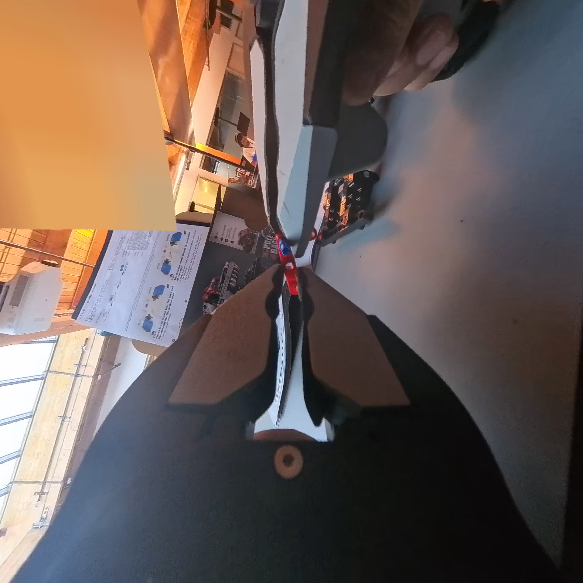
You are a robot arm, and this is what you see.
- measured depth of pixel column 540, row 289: 3.2 inches
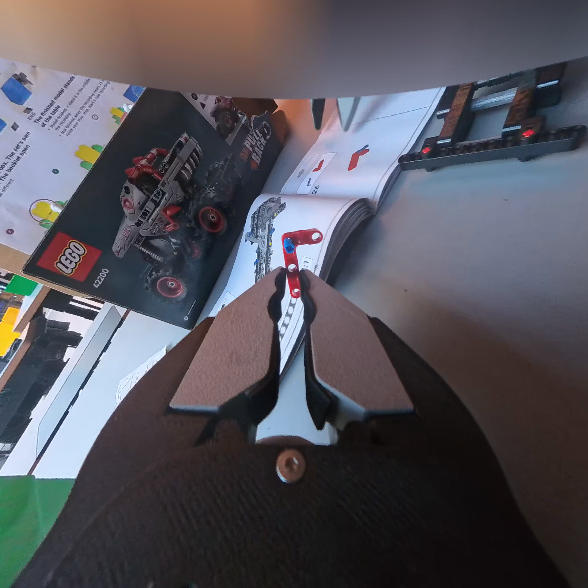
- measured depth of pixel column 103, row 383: 14.3 inches
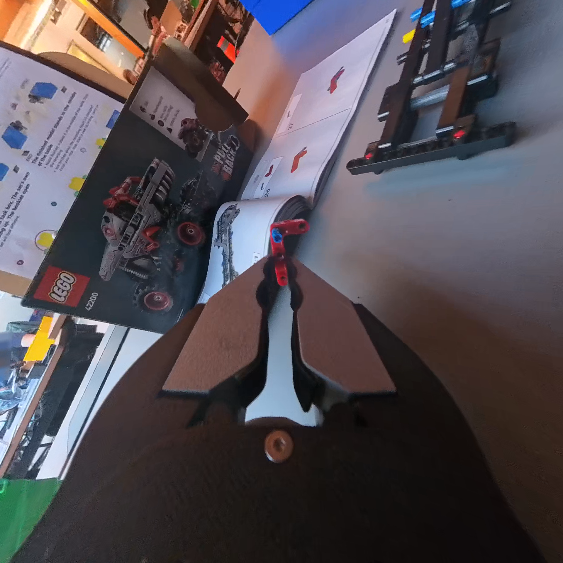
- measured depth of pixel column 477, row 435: 3.6 inches
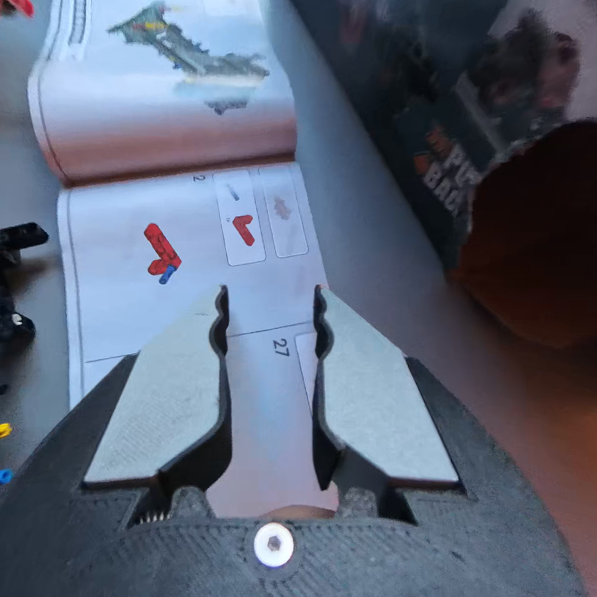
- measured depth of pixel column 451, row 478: 2.5 inches
